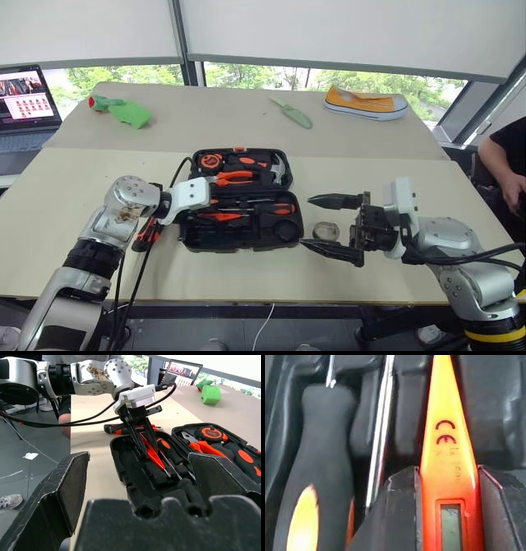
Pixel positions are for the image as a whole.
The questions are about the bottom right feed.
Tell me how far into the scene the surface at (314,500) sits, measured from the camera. Roughly 10.3 centimeters.
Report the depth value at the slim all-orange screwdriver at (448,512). Roughly 8.5 centimeters.
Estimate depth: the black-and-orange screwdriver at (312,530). Roughly 10.0 centimeters.
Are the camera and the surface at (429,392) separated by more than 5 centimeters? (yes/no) Yes.
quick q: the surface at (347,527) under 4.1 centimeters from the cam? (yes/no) No.
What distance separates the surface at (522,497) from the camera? Roughly 7.5 centimeters.
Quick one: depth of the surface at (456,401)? Roughly 10.2 centimeters.
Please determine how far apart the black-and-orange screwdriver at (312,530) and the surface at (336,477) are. Roughly 1.7 centimeters.
